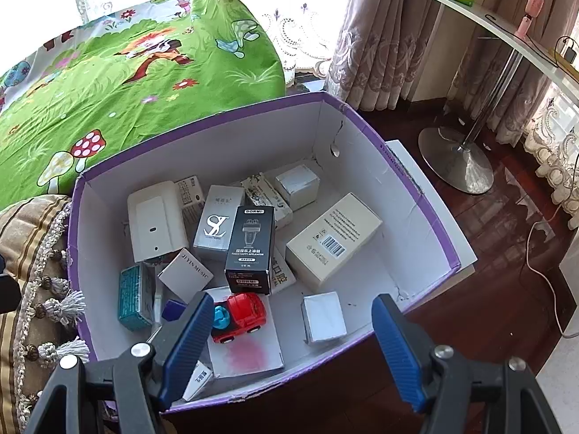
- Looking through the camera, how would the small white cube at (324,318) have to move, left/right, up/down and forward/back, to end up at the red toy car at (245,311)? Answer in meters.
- left: 0.067 metres, up: 0.015 metres, back: 0.027 metres
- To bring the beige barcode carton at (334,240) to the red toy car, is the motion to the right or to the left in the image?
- left
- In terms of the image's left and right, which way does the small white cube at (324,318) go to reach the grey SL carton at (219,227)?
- left
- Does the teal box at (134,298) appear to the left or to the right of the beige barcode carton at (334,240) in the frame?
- left
